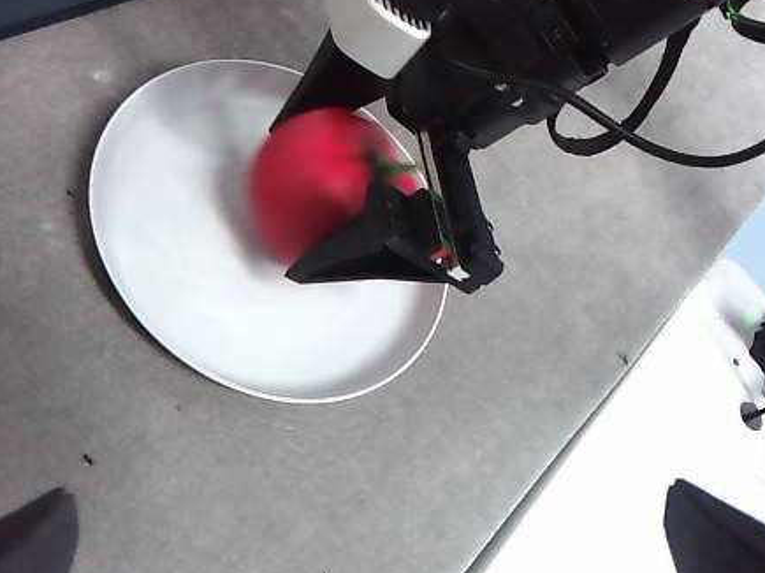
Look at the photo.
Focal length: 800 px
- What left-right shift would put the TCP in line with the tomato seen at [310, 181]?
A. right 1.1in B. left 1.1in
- B
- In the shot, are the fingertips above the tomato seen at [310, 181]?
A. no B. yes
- A
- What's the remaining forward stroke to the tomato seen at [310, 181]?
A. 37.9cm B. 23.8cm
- B
